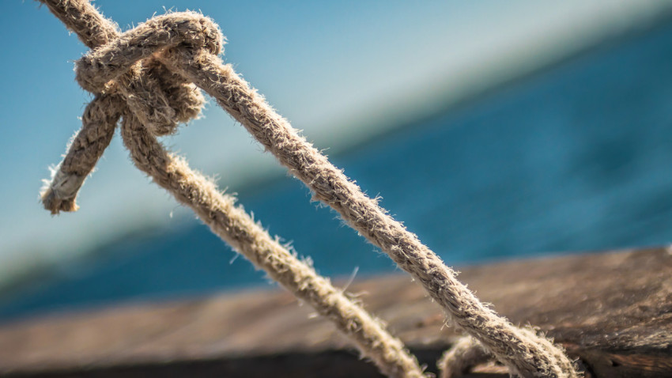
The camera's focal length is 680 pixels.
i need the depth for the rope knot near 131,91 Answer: 23.8 centimetres
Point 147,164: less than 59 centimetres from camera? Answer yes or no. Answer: Yes
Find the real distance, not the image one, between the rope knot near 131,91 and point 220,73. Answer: 3.2 centimetres
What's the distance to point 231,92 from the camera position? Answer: 23.4 centimetres
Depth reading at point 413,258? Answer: 23.7 centimetres
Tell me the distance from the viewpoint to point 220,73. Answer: 23.5 centimetres
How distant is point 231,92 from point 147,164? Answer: 4.6 centimetres
